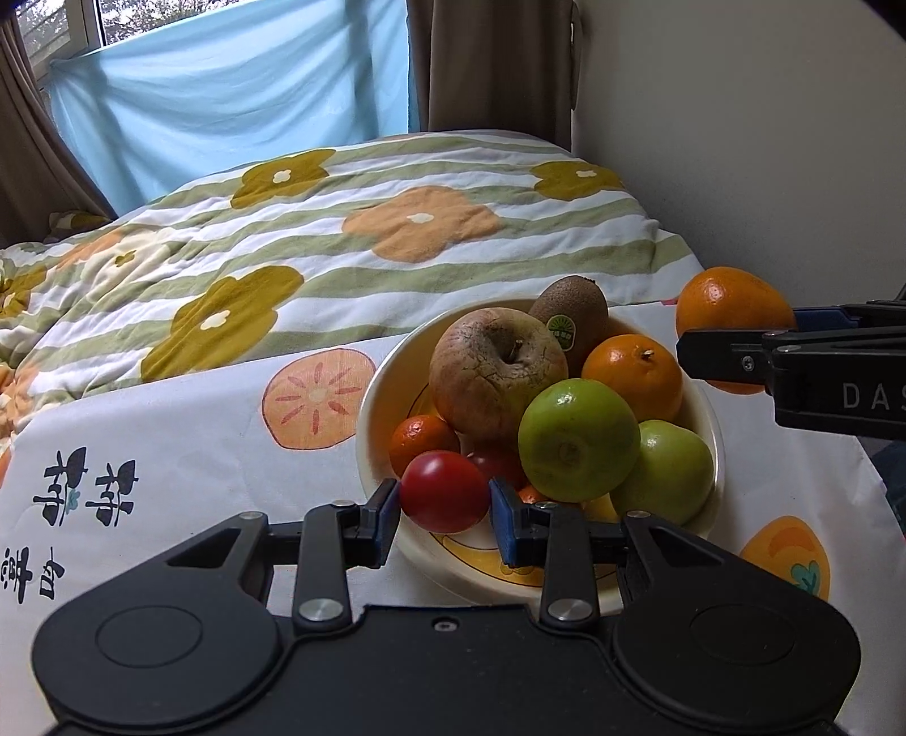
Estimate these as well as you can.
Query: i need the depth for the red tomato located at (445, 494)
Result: 136 millimetres
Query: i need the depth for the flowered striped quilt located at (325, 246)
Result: 692 millimetres
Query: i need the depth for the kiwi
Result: 233 millimetres
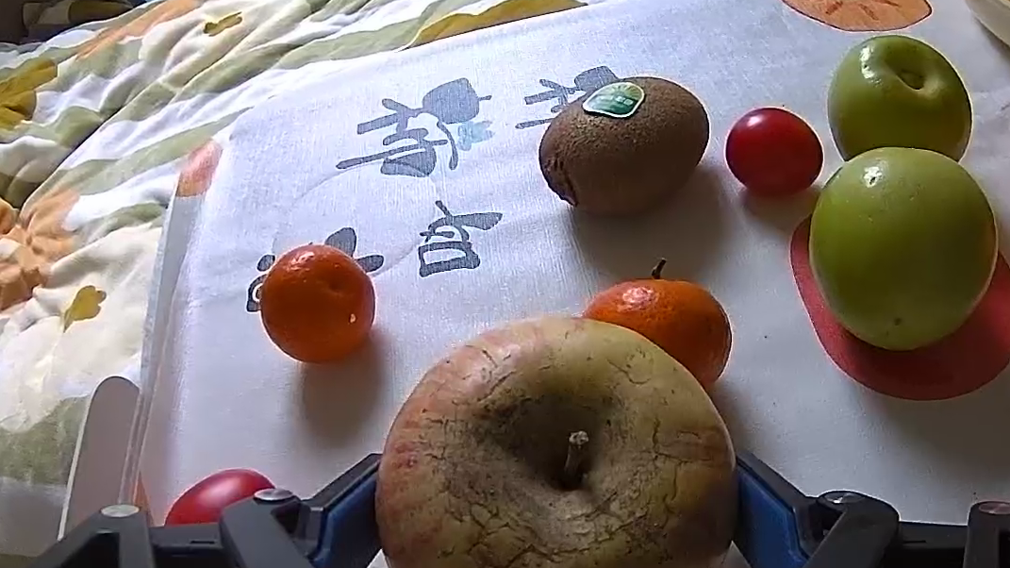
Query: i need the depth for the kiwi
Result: 216 millimetres
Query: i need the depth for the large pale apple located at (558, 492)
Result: 114 millimetres
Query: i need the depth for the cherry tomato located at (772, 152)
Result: 220 millimetres
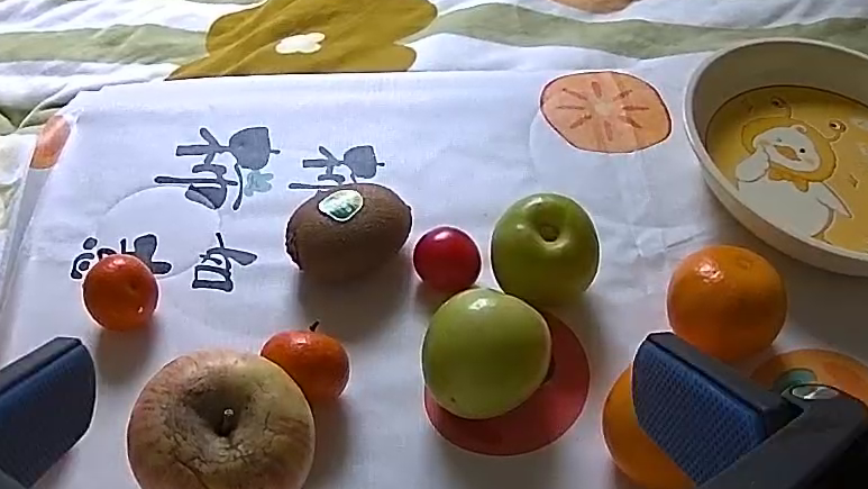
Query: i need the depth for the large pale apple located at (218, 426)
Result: 293 millimetres
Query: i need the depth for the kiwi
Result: 392 millimetres
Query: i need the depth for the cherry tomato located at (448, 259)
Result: 393 millimetres
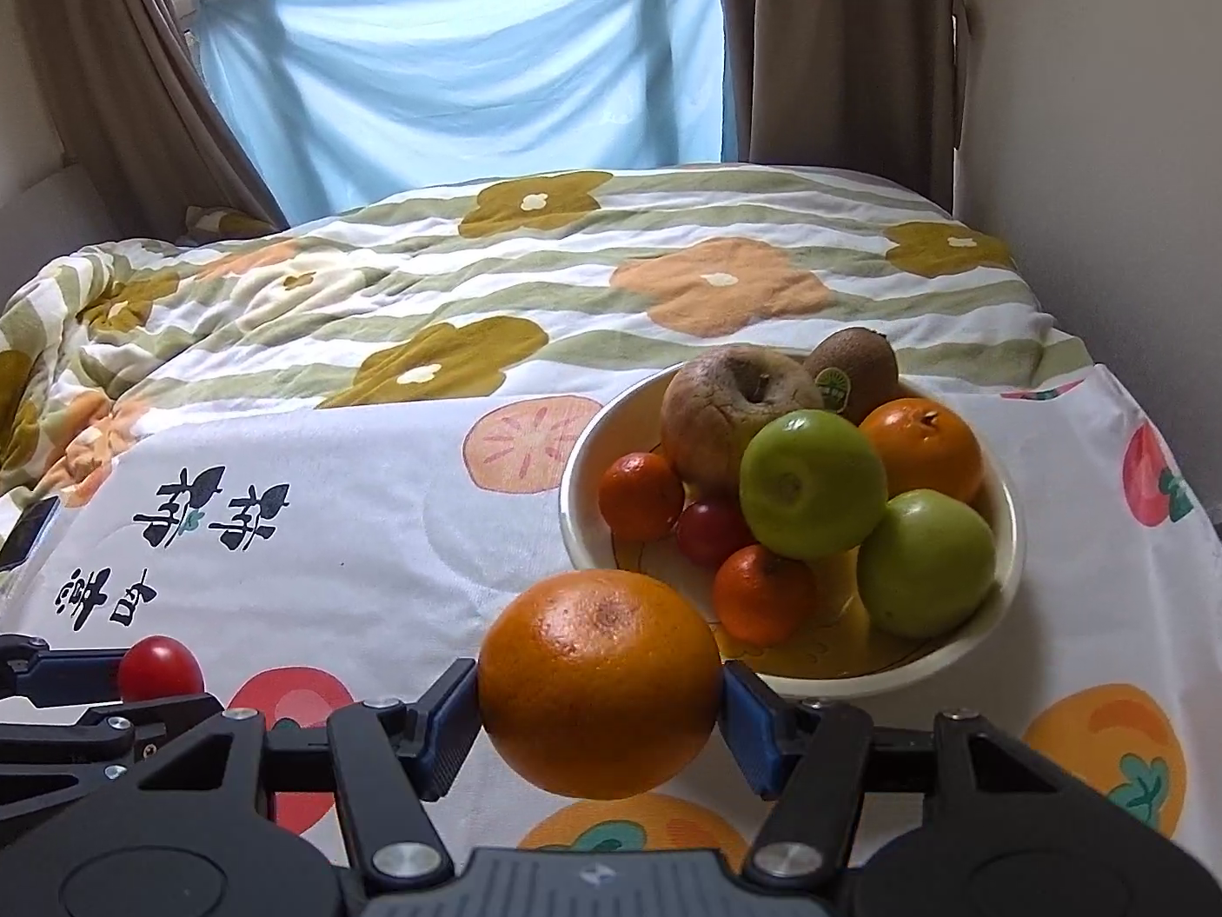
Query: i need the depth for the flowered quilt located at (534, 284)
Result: 829 millimetres
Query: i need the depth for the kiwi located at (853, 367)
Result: 277 millimetres
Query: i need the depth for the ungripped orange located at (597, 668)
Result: 118 millimetres
